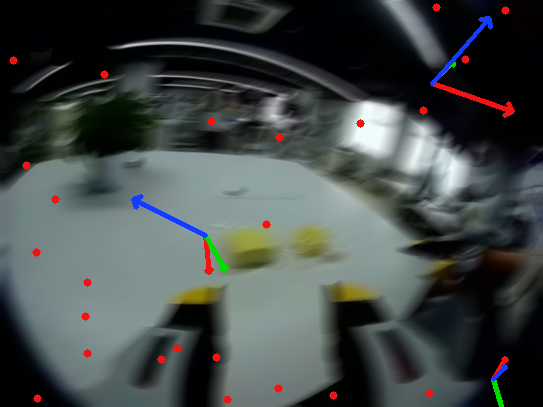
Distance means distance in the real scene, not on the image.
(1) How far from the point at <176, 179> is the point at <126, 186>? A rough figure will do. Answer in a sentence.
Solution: The point at <176, 179> lies at a distance from the point at <126, 186> of about 205mm.
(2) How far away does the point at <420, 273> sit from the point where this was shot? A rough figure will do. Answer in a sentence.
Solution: The point at <420, 273> sits 410mm from the camera.
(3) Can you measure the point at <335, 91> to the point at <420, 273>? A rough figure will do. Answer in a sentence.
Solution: The direct distance between the point at <335, 91> and the point at <420, 273> works out to 6568mm.
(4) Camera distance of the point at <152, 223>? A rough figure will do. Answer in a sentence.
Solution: Along the camera's viewing axis, the point at <152, 223> is 372mm out.
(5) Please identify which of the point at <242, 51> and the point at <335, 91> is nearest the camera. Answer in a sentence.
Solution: From the camera's viewpoint, the closer of the point at <242, 51> and the point at <335, 91> is the point at <242, 51>.
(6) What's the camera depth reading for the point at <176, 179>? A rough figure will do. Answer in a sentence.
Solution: In camera coordinates, the point at <176, 179> has a depth of 621mm.
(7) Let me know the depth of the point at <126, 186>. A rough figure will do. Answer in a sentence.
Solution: The camera's distance to the point at <126, 186> comes out to 475mm.
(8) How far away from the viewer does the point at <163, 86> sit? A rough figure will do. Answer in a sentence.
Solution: Along the camera's viewing axis, the point at <163, 86> is 4239mm out.
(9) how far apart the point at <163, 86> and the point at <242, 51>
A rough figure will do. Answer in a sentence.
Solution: The 3D distance between the point at <163, 86> and the point at <242, 51> comes to 3317mm.
